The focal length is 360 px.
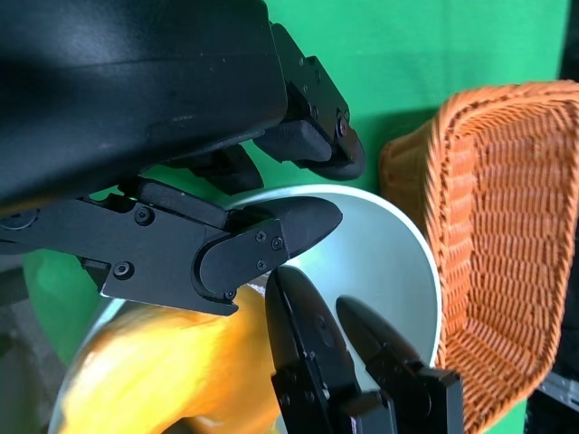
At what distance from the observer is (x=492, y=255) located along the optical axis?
1.079 ft

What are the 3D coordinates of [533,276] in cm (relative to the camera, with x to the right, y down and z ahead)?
(21.1, 5.2, 31.2)

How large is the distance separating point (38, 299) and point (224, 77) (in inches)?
6.37

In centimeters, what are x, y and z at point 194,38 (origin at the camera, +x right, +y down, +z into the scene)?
(-2.2, -3.9, 7.6)

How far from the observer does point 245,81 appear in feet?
0.28

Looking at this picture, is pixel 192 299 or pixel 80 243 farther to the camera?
pixel 192 299

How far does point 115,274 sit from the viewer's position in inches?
3.65

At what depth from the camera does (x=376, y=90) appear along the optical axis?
254mm

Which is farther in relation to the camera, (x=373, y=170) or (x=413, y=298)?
(x=373, y=170)

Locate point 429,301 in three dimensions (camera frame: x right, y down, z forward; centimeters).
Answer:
(8.1, 5.1, 21.4)

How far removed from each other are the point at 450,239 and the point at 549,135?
4.39 inches

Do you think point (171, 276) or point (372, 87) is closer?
point (171, 276)

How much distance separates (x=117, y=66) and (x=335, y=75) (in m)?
0.19

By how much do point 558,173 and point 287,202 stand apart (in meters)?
0.26

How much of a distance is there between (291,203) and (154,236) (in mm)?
53

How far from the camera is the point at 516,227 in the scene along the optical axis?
31.1cm

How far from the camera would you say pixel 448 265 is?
0.32 metres

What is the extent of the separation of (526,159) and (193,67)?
0.31 meters

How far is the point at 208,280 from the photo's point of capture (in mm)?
107

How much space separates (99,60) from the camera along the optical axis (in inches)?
2.52

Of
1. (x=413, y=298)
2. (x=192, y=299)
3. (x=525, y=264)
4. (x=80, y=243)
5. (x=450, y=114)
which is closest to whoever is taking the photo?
(x=80, y=243)

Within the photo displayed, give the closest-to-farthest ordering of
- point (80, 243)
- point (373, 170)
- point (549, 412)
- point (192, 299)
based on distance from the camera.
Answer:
point (80, 243)
point (192, 299)
point (373, 170)
point (549, 412)

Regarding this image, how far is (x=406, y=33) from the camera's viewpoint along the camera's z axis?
259mm
